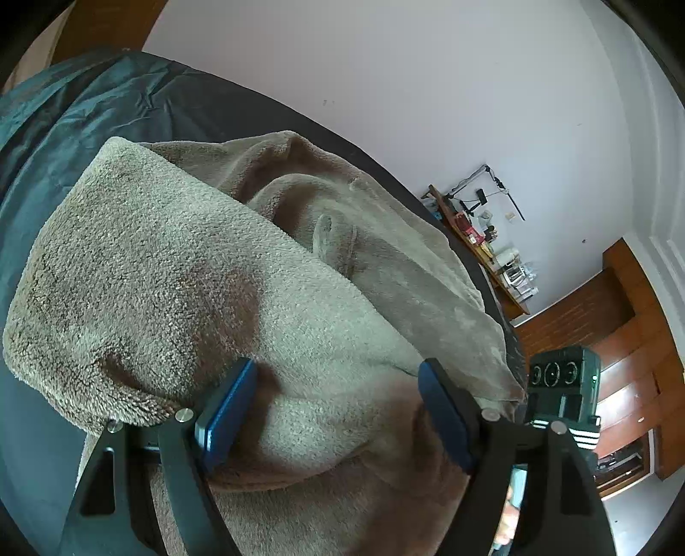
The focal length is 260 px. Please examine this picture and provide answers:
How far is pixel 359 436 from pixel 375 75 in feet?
5.490

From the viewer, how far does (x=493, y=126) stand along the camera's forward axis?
125.2cm

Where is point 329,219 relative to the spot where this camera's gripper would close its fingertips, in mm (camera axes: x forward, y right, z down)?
(77, -2, -97)

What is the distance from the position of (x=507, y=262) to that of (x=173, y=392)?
8.709 ft

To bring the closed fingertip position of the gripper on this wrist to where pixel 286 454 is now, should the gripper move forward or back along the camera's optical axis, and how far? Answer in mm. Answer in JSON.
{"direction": "back", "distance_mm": 39}

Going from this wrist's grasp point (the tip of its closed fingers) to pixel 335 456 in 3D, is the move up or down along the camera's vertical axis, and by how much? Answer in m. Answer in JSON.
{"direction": "down", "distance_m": 0.034}

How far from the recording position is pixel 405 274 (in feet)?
0.752

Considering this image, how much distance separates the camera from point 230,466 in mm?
82

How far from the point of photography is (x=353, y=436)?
0.339 feet

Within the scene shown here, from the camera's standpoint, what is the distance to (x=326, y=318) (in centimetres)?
12.8

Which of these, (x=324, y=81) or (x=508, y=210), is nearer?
(x=324, y=81)

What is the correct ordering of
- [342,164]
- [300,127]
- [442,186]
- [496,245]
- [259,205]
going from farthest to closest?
[496,245] → [442,186] → [300,127] → [342,164] → [259,205]

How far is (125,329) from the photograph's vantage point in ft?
0.249

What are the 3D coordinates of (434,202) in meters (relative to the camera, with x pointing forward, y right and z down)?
(1.680, 0.719, -0.669)

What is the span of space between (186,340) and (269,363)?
39mm

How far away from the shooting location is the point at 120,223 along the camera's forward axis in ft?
0.276

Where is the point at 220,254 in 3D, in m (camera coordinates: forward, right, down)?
(0.112, -0.051, -0.020)

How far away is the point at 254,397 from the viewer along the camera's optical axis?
102mm

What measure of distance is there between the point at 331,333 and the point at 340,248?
3.65 inches

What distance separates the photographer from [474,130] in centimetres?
130.5

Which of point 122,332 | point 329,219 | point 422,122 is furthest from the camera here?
point 422,122

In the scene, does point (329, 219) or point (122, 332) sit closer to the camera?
point (122, 332)

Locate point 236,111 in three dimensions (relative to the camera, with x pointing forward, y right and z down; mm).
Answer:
(298, -141, -272)

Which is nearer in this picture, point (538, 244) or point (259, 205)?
point (259, 205)

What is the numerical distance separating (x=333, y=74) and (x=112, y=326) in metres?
1.641

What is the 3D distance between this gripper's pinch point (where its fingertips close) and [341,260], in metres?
0.090

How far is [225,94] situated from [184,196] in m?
0.353
